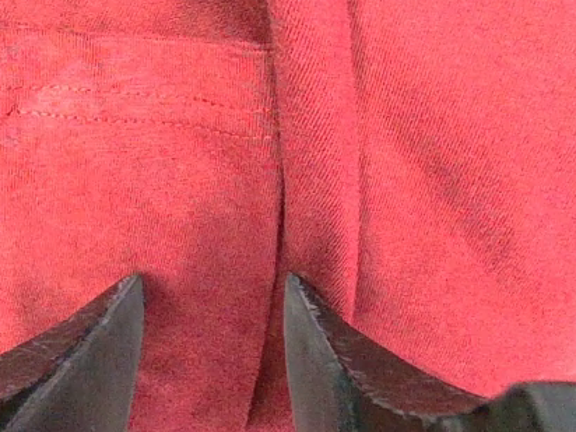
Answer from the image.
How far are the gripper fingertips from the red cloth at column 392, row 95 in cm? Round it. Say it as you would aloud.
Seven centimetres
